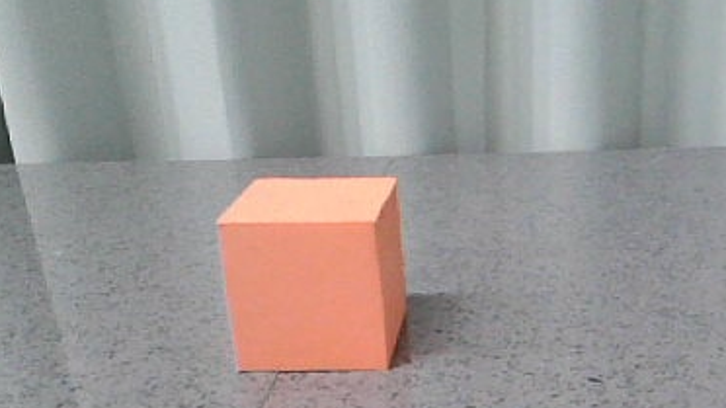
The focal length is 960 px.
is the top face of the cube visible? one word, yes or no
Yes
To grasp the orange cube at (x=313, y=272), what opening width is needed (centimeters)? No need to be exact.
7 cm
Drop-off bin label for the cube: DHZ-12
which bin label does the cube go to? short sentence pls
The cube goes to the bin labelled DHZ-12.
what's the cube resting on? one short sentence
The cube is resting on a grey speckled surface.
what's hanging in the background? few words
a pale pleated curtain
